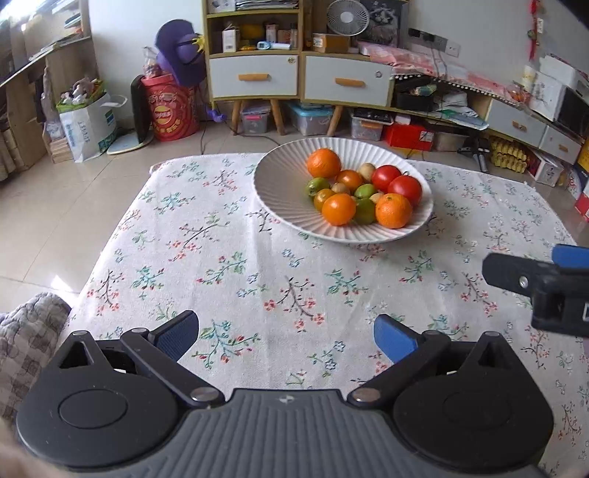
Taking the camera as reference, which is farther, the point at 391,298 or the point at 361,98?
the point at 361,98

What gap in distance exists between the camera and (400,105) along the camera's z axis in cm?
98.8

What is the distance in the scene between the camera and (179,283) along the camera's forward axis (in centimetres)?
25.3

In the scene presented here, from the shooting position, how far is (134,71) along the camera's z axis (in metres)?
1.085

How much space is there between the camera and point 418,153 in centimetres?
111.5

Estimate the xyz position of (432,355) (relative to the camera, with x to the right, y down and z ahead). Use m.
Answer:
(0.048, 0.034, 0.075)

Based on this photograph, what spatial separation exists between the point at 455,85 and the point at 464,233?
105.4cm

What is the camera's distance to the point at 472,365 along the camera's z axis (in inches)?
2.50

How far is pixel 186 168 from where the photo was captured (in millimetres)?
393

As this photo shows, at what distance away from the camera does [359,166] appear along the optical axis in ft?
1.153

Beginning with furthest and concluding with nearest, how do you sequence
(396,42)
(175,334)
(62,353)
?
(396,42) > (175,334) > (62,353)

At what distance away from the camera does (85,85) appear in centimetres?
90.3

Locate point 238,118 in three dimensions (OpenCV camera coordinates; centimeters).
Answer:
(-21.7, -60.7, 113.5)

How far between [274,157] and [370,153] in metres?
0.135

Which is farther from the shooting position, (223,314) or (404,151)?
(404,151)

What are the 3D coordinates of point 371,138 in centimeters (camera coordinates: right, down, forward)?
(39.8, -52.8, 116.3)

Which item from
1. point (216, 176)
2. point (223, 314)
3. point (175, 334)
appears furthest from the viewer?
point (216, 176)

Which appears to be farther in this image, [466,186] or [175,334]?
[466,186]

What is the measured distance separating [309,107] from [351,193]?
98.4 cm

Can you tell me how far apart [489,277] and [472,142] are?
1.392 metres

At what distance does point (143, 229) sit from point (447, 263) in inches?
14.04

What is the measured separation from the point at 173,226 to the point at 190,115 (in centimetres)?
110.4

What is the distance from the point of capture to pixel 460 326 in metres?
0.215
